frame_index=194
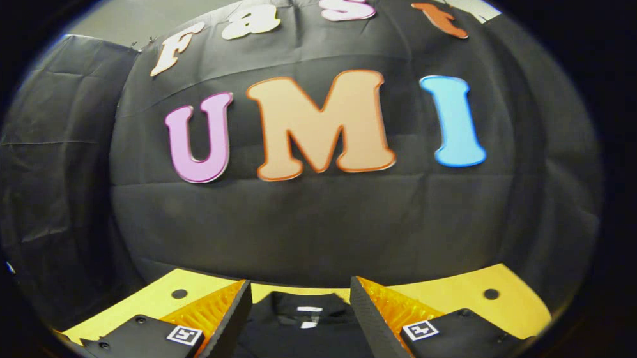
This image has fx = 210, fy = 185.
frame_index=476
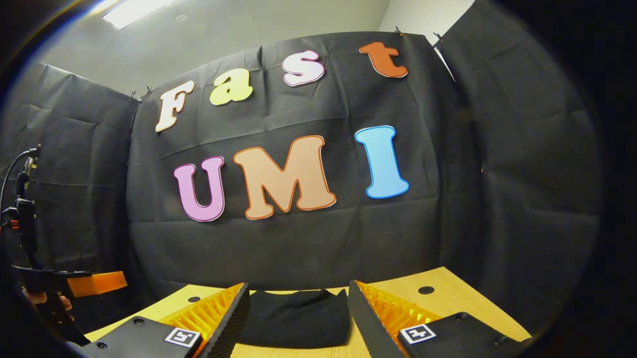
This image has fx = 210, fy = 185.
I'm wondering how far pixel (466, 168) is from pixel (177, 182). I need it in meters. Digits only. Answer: 1.238
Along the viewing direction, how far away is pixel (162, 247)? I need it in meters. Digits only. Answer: 0.755
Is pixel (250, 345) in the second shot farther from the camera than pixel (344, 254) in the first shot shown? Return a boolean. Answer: False
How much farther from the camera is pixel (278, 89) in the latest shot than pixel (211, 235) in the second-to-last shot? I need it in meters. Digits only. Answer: 0.286
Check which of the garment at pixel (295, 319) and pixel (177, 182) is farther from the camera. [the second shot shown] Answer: pixel (177, 182)
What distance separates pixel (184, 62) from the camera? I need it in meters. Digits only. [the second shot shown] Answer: 0.974
